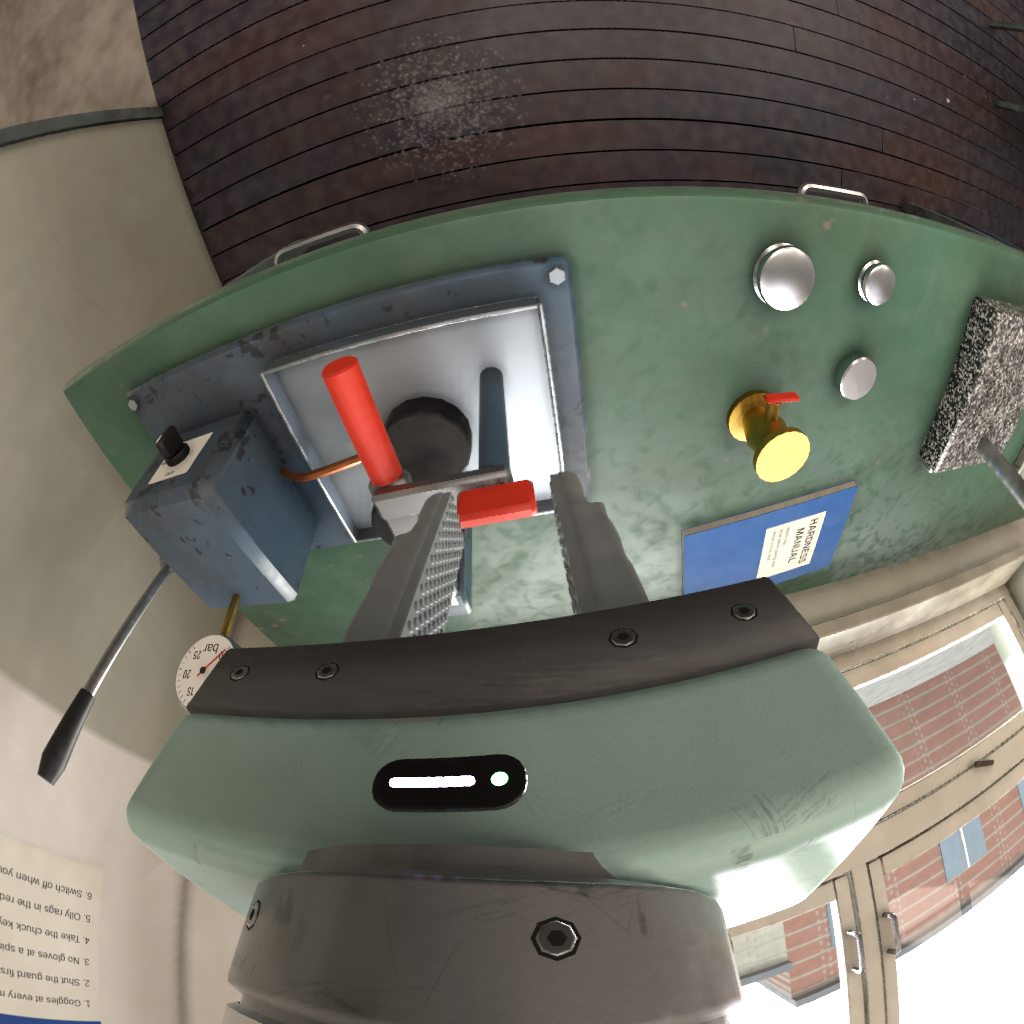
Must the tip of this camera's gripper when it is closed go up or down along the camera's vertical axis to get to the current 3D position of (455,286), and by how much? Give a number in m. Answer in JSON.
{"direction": "up", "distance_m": 0.186}

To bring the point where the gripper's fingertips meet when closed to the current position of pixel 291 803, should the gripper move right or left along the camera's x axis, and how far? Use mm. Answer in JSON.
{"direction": "left", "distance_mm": 26}

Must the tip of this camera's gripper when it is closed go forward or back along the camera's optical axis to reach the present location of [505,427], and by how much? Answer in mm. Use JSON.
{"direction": "forward", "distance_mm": 146}

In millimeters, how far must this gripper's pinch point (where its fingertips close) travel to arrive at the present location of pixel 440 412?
236

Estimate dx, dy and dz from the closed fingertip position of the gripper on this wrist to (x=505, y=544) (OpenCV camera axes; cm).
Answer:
(-0.6, 4.4, 41.3)

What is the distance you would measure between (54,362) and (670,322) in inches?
39.50

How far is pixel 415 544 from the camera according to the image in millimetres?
139

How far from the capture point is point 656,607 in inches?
2.83

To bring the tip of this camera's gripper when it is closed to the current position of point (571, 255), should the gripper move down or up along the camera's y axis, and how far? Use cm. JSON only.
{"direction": "up", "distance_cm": 21.7}

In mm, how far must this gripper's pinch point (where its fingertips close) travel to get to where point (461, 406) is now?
260

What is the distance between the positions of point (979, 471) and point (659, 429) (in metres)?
0.771

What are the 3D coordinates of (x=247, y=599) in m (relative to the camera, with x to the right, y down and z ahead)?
(-0.292, 0.097, 0.431)

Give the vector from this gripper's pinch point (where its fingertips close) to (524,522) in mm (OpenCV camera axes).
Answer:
(19, 14, 384)

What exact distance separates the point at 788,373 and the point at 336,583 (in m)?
0.674

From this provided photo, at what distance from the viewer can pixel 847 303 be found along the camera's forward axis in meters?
0.354

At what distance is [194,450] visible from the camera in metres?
0.363

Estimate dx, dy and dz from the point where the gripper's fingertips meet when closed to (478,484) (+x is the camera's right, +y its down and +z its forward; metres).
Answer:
(-0.019, -0.017, 0.103)

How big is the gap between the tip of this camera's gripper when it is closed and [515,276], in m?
0.245

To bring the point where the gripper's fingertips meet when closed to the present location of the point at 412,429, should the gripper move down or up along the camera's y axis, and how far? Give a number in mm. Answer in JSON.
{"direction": "up", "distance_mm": 74}

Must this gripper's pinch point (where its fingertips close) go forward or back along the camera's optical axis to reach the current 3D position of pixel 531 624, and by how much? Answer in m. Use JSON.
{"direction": "back", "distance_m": 0.111}
